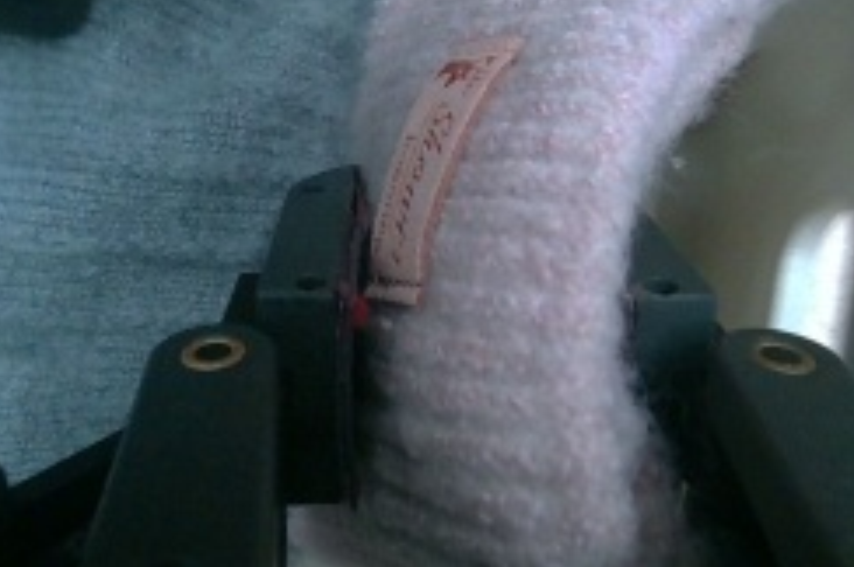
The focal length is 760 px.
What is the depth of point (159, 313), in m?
0.131
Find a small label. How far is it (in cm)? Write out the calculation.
Location: (456, 92)
Opposite edges: (378, 300), (480, 43)
Span in pixels = sqrt((480 - 378)^2 + (300 - 43)^2) = 277 px
Real span: about 3.5 cm
Depth = focal length * real span / span in pixels = 760 * 3.5 / 277 = 9.6 cm
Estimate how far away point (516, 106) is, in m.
0.089
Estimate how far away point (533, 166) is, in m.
0.085
